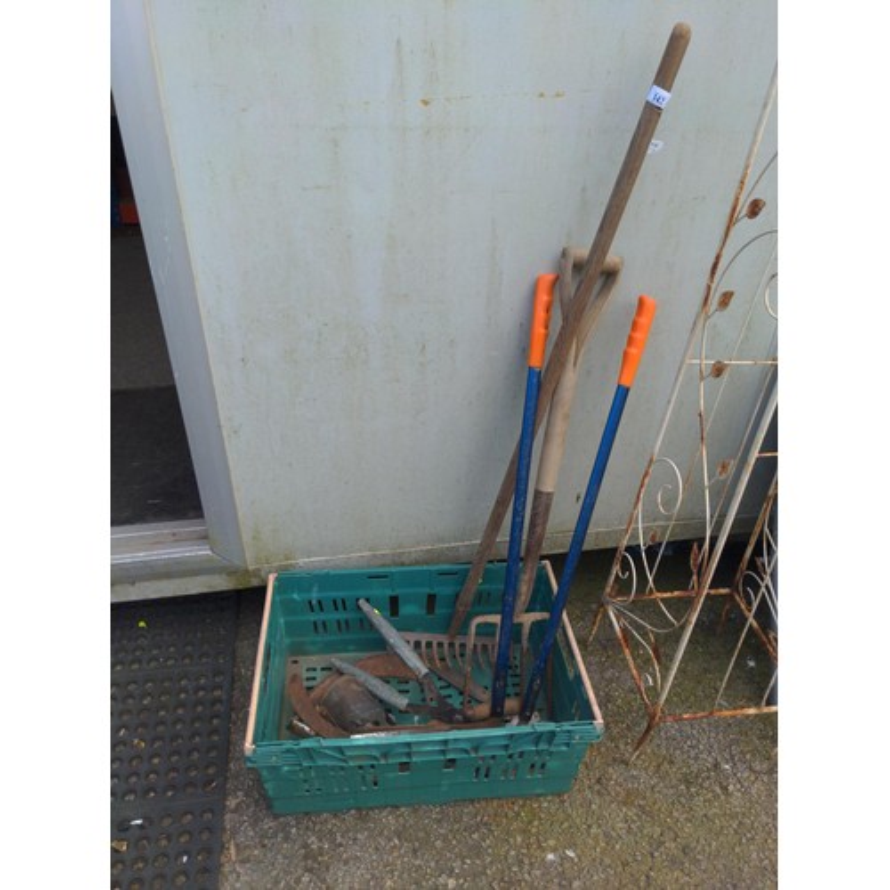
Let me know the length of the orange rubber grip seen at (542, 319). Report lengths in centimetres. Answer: approximately 15.9 centimetres
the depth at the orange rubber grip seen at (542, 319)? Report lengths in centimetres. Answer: approximately 147.6 centimetres
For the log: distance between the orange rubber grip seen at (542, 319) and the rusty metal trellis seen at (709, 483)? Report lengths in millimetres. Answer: approximately 540 millimetres
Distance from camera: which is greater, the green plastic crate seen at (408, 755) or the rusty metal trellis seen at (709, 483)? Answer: the rusty metal trellis
